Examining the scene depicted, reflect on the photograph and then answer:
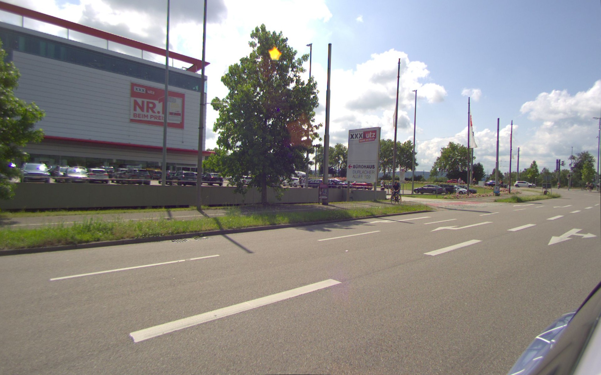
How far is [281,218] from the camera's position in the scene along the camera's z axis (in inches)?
465

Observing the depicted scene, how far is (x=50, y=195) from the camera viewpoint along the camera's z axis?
16259mm

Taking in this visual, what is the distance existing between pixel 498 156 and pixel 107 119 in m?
69.1

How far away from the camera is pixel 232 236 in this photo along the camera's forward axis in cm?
926

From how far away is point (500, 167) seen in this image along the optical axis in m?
40.2

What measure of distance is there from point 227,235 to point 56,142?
64522mm

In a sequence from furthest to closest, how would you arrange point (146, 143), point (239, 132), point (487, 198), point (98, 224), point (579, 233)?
point (146, 143) → point (487, 198) → point (239, 132) → point (579, 233) → point (98, 224)

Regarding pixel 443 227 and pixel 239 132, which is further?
pixel 239 132

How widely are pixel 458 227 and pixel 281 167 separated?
11.2m

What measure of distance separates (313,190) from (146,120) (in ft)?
177

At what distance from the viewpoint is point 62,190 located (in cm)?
1658

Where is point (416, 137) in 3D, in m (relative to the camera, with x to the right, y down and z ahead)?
(15.74, -5.87, 40.93)

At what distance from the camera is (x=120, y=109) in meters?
64.5

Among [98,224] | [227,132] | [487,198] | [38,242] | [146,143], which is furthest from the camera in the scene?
[146,143]

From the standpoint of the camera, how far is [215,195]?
22273 mm

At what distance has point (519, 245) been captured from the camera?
783 cm

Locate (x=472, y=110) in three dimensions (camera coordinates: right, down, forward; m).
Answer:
(20.59, -8.23, 36.29)

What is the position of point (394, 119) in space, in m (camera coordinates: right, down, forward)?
(8.26, -5.24, 26.26)

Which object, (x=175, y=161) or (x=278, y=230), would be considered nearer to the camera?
(x=278, y=230)

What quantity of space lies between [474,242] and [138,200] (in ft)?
59.0

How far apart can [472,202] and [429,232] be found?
20505mm

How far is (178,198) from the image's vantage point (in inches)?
811
